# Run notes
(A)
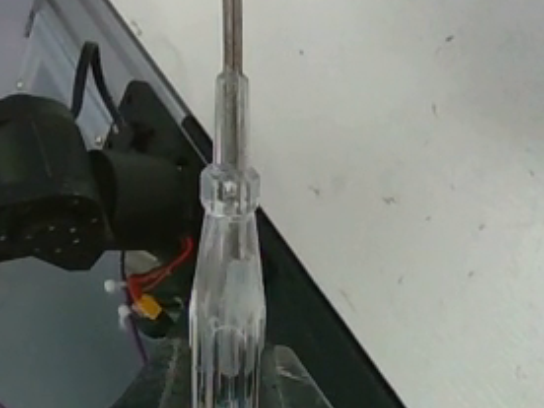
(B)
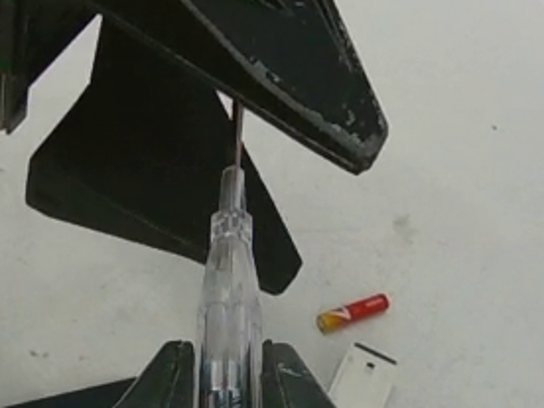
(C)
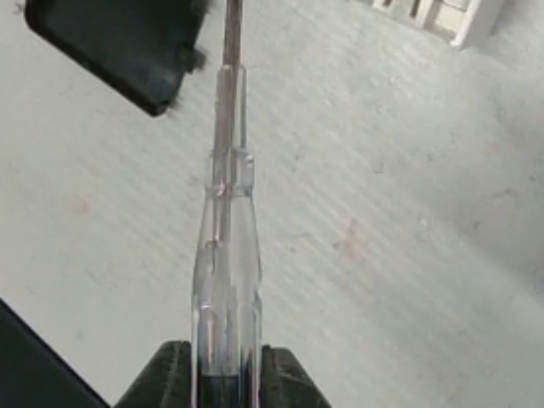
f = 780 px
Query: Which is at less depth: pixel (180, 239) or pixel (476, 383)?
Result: Pixel (476, 383)
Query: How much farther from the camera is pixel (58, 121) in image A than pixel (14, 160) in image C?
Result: 0.152 m
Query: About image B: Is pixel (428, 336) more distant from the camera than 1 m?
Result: No
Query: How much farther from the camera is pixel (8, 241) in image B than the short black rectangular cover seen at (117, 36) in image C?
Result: 0.219 m
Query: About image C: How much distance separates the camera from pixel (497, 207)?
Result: 0.188 m
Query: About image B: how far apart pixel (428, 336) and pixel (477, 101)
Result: 0.199 m
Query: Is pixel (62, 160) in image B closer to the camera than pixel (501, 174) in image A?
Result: Yes
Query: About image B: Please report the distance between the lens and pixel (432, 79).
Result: 0.576 m
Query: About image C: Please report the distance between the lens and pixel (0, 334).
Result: 0.311 m
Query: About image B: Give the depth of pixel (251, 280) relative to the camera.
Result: 0.150 m
